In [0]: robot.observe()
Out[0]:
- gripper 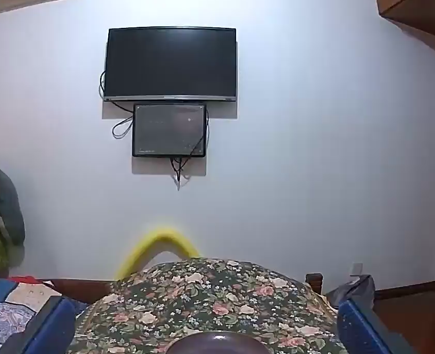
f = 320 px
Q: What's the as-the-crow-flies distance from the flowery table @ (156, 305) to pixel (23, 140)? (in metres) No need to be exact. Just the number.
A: 1.4
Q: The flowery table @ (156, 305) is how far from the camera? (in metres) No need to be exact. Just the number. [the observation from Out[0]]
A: 0.8
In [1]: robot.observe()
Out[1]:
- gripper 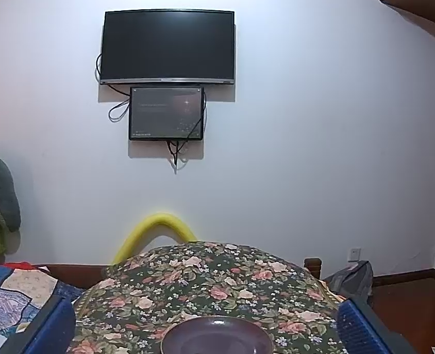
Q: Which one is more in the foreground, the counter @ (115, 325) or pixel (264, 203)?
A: counter @ (115, 325)
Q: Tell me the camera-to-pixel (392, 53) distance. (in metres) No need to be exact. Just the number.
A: 1.8
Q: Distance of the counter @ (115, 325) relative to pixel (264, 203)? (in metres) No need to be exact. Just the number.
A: 1.4
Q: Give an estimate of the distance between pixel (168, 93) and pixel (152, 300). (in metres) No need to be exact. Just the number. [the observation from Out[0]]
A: 1.2
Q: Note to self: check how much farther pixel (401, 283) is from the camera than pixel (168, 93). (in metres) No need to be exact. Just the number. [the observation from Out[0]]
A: 0.3
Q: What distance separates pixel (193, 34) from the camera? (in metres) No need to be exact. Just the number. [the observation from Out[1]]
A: 1.6
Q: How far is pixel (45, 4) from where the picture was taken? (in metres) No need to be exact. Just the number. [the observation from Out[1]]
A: 1.6
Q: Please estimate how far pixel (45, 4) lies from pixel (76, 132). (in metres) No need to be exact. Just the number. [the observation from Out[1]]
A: 0.9
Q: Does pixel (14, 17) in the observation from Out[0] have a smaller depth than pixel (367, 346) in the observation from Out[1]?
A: no
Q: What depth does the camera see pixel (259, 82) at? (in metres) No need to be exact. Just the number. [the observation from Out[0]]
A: 1.8
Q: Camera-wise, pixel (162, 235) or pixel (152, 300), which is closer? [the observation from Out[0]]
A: pixel (152, 300)
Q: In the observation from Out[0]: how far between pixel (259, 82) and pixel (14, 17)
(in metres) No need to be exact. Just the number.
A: 1.7
